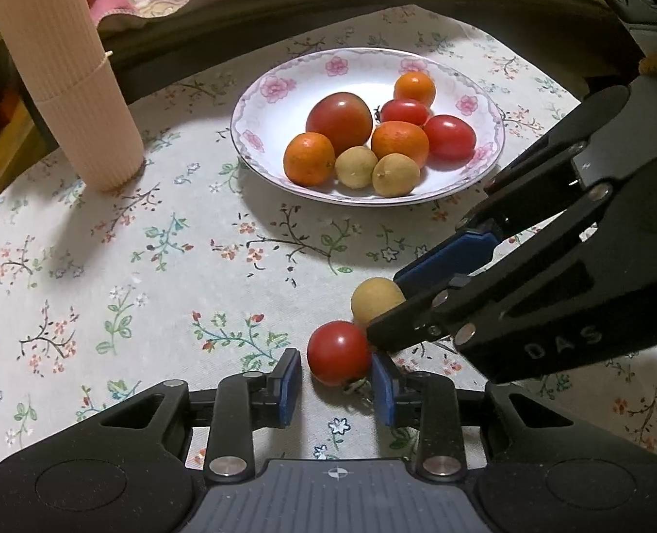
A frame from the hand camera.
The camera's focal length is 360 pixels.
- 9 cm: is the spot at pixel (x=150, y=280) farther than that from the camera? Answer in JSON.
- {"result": true}
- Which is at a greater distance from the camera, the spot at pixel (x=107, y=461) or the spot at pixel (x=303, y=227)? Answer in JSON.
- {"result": "spot at pixel (x=303, y=227)"}
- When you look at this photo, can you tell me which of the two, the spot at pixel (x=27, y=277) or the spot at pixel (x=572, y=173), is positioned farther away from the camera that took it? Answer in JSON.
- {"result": "spot at pixel (x=27, y=277)"}
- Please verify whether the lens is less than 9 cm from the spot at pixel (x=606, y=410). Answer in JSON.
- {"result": false}
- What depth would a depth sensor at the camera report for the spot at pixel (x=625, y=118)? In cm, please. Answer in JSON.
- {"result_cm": 8.6}
